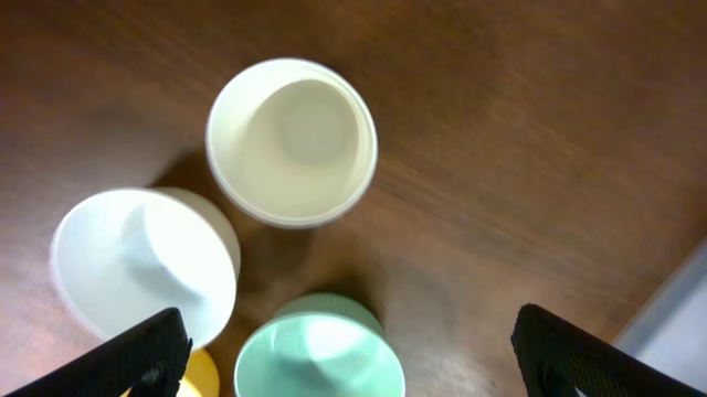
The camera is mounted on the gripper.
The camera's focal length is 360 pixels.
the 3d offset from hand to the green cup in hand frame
1.2 in left, 6.8 in down, 5.5 in forward
